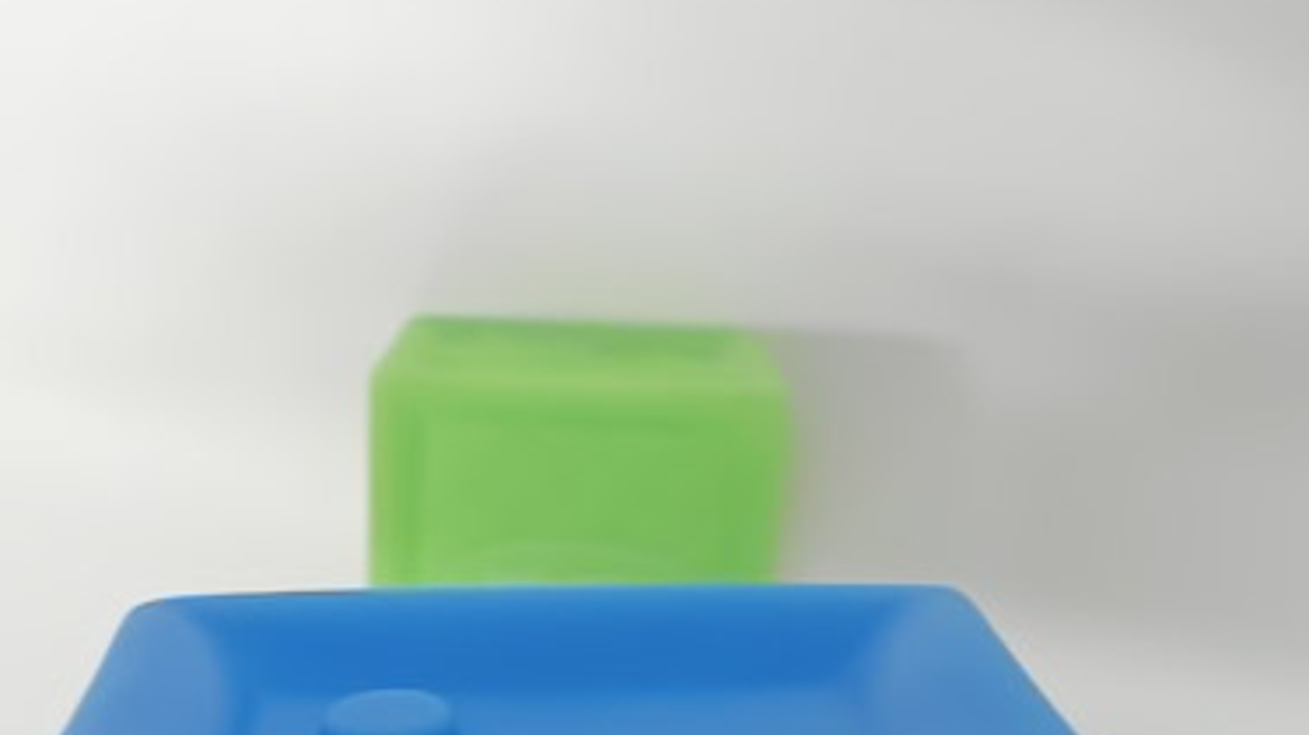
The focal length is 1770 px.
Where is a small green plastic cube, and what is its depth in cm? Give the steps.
Position in the image: (544, 453)
Endpoints: (372, 451), (785, 451)
Apparent span = 785 - 372 = 413 px
Real span ~ 5.4 cm
Distance = focal length * real span / apparent span = 1770 * 5.4 / 413 = 23.1 cm
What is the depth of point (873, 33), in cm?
26.3
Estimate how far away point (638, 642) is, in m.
0.103
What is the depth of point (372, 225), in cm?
27.1
